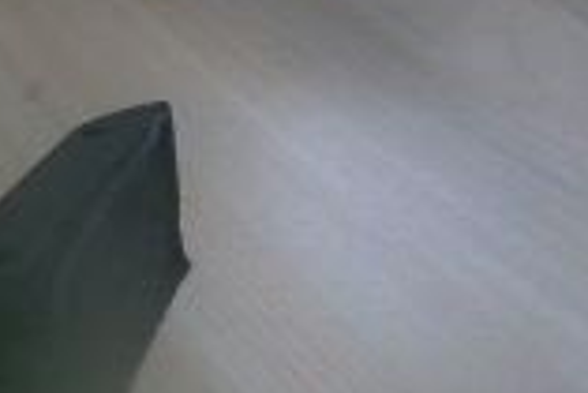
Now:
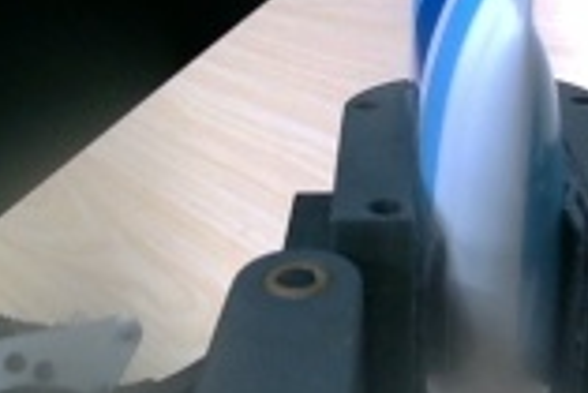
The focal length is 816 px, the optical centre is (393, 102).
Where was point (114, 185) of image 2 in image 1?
out of view
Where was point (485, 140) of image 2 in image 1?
moved
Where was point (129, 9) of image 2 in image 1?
out of view
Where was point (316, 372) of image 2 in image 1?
on the gripper
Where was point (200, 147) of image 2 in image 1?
out of view
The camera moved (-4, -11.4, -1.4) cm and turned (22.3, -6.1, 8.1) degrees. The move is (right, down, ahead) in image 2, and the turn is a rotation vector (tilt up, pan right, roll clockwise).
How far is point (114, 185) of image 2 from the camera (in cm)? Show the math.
Match in image 1: out of view, so can't triangulate
Depth ≈ 52.7 cm
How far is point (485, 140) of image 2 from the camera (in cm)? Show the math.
Match in image 1: it moved, so can't triangulate
Depth ≈ 8.0 cm
